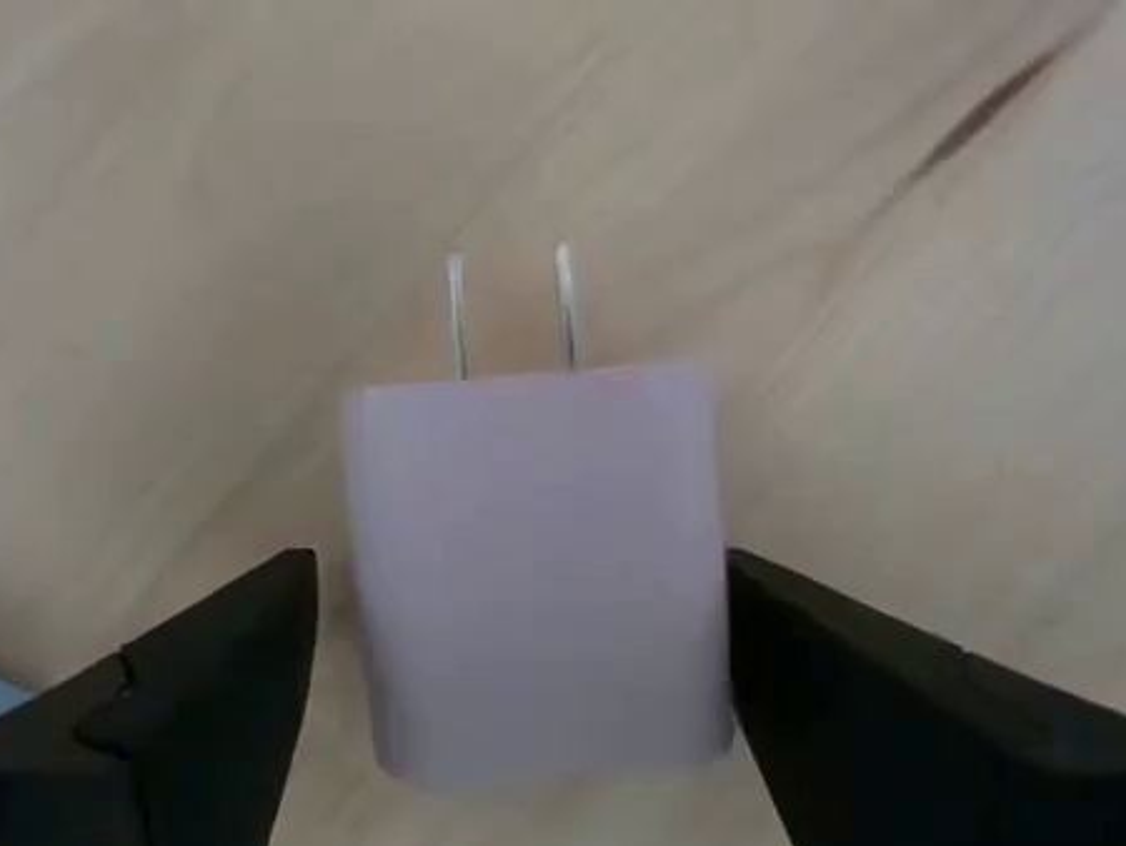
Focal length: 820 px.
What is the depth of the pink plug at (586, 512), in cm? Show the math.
Real span: about 4.0 cm
Opposite edges: (355, 533), (719, 501)
Apparent span = sqrt((719 - 355)^2 + (533 - 501)^2) = 365 px
Depth = focal length * real span / apparent span = 820 * 4.0 / 365 = 9.0 cm
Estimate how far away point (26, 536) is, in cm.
11.4
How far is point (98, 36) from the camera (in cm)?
11.0
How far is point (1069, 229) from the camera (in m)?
0.103
